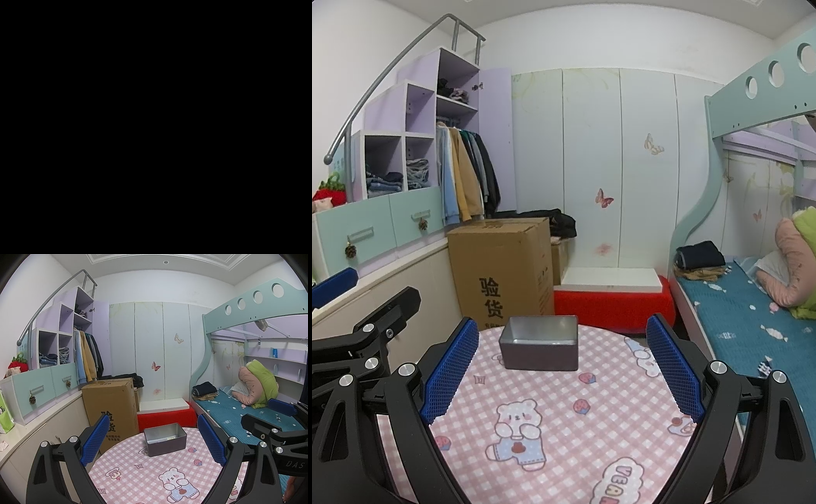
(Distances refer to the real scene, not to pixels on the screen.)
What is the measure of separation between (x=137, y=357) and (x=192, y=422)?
117.5cm

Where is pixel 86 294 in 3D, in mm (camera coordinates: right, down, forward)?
(-870, -1135, 1021)

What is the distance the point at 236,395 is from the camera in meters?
1.393

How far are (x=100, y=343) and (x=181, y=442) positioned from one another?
5.092ft

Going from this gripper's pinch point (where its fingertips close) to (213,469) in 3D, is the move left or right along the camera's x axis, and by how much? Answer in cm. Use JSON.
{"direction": "right", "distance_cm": 18.6}

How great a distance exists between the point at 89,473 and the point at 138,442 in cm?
25.0

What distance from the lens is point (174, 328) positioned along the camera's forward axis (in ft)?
5.155

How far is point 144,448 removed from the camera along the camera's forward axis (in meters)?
0.420

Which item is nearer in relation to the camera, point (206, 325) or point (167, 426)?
point (167, 426)

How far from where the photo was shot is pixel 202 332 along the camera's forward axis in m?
1.604

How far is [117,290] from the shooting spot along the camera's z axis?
1.362m

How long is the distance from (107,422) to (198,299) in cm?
209.8

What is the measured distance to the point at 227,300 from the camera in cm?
150.1

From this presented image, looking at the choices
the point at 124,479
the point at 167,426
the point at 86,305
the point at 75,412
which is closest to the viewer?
the point at 124,479

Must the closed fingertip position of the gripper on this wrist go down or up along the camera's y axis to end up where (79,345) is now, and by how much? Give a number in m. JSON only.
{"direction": "up", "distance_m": 0.409}

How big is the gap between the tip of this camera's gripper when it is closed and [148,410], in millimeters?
1372

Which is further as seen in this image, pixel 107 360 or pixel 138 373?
pixel 138 373

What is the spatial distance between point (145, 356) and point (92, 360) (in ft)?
2.434

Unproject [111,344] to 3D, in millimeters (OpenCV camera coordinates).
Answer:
(-613, -543, 1547)

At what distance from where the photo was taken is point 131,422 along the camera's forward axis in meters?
1.031

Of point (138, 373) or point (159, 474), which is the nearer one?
point (159, 474)

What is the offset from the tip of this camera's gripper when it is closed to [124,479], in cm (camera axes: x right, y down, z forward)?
(-9.1, 26.0, 13.5)

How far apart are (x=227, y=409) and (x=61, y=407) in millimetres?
1620

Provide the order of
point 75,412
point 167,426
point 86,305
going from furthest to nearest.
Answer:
point 86,305 → point 75,412 → point 167,426

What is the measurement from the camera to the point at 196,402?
154.8 centimetres

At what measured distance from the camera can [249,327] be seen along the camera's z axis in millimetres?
1450

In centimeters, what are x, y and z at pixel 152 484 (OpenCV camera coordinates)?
(-0.5, 29.3, 24.9)
